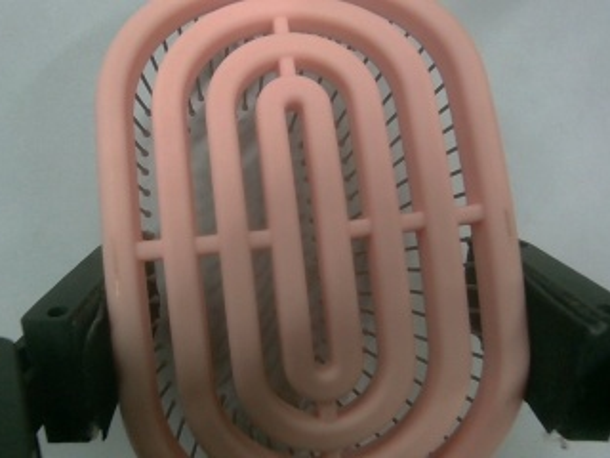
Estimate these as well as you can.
Prompt: From where this photo was taken, how far away is the brush at (313,191)? No need to be exact.
Response: Approximately 3 inches

Prompt: Can you tell how far the spot at (574,134) is from the camera? No need to be exact.
Response: Approximately 5 inches

Prompt: please estimate depth for the spot at (584,119)
No need to be exact.
Response: Approximately 5 inches

Prompt: Give the depth of the spot at (433,329) relative to the camera. No need to be exact.
Response: Approximately 3 inches

